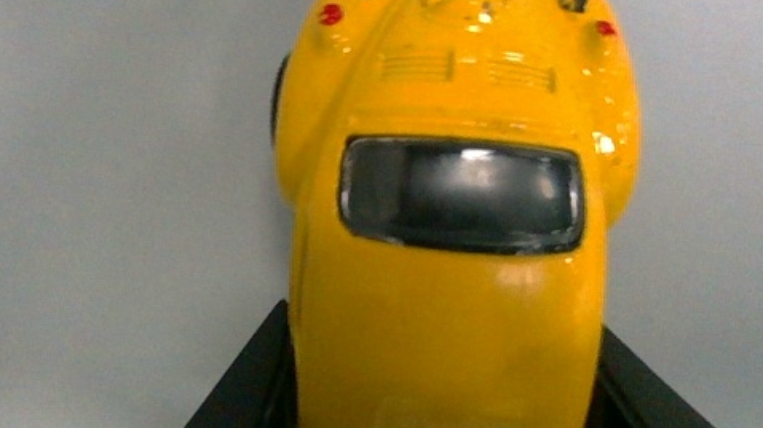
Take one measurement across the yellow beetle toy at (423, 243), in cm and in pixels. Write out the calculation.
True span ≈ 3.5 cm
Edges: (292, 243), (607, 243)
Span in pixels = 607 - 292 = 315 px
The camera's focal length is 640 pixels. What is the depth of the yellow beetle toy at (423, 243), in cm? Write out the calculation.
Depth = focal length * true span / span in pixels = 640 * 3.5 / 315 = 7.1 cm
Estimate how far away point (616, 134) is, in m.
0.08
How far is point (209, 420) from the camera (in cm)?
6.9
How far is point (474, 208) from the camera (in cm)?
6.7
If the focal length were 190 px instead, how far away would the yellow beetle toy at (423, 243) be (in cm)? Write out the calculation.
Depth = focal length * true span / span in pixels = 190 * 3.5 / 315 = 2.1 cm
